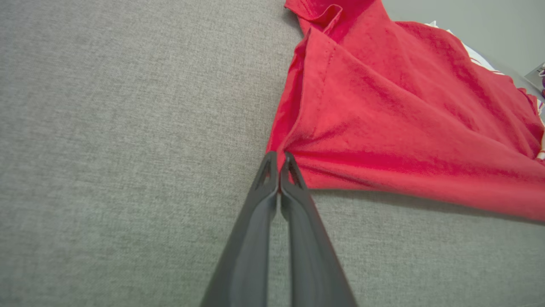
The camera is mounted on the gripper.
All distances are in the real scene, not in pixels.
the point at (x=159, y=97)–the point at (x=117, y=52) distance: 0.044 meters.
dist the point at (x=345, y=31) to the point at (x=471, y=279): 0.210 meters.
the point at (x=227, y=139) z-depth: 0.122 meters.
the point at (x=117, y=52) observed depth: 0.129 meters.
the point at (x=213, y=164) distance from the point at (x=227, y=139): 0.017 meters.
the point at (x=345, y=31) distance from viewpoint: 0.180 meters.
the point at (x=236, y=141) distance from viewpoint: 0.123 meters.
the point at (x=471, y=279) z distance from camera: 0.132 meters.
